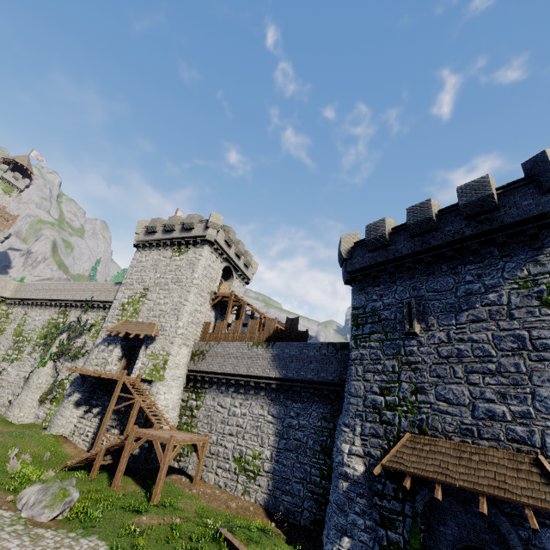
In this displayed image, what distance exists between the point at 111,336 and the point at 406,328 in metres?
26.3

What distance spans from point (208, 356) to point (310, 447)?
1160 cm

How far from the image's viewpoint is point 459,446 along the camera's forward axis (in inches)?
404

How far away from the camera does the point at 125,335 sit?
26391 millimetres

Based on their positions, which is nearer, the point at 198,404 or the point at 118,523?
the point at 118,523

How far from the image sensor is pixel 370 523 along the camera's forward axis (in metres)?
11.4

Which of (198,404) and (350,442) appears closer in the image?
(350,442)

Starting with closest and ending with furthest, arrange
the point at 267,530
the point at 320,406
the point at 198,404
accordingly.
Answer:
the point at 267,530 < the point at 320,406 < the point at 198,404

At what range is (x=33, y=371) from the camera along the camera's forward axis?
105 ft

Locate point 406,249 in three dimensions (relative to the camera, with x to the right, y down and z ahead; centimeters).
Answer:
(714, -138, 1498)

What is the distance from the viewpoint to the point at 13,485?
14172mm

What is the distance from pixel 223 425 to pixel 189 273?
46.2ft

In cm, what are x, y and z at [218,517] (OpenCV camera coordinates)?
(-313, 1350, 1529)

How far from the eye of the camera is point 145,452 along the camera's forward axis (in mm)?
18312

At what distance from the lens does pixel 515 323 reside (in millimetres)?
10586

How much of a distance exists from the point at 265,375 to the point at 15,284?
43.8 m

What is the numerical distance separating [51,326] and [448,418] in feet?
141

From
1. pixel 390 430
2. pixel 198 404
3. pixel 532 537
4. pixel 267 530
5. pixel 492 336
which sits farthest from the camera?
pixel 198 404

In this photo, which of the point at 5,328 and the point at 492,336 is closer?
the point at 492,336

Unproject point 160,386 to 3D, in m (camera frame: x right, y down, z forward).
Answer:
(-9.44, 9.16, 22.62)

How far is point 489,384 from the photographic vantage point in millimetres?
10430

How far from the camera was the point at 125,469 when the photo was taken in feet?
62.2

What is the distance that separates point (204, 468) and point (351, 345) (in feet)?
47.9
